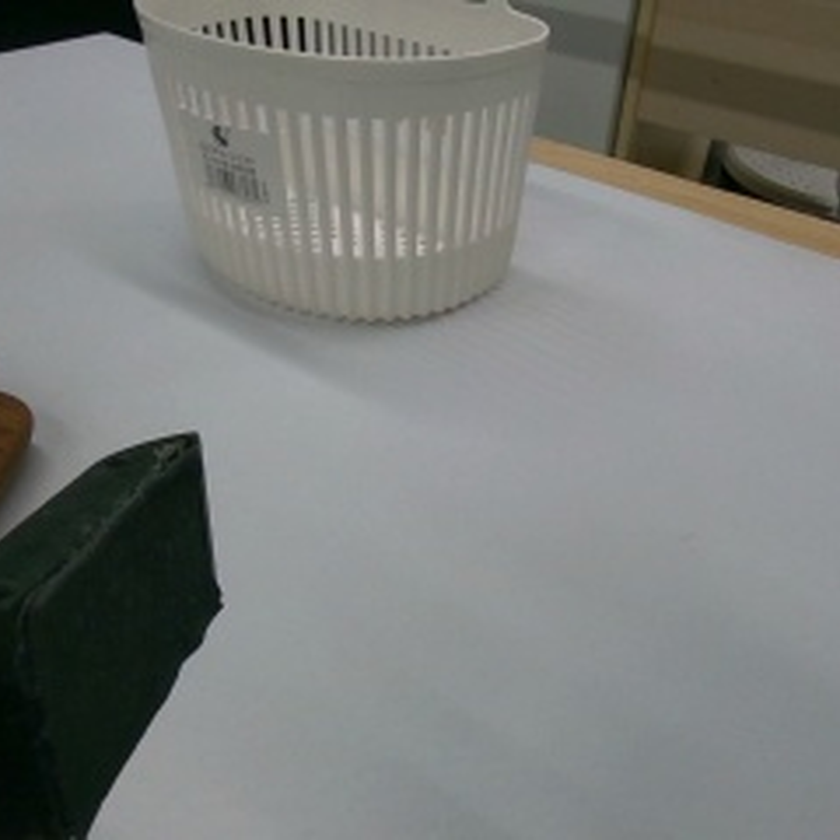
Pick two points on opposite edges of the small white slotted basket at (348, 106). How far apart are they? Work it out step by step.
True size ≈ 13.4 cm
Edges: (176, 161), (526, 161)
Size in pixels = 526 − 176 = 350 px
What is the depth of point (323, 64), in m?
0.23
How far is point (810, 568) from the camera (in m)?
0.22
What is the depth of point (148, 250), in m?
0.34
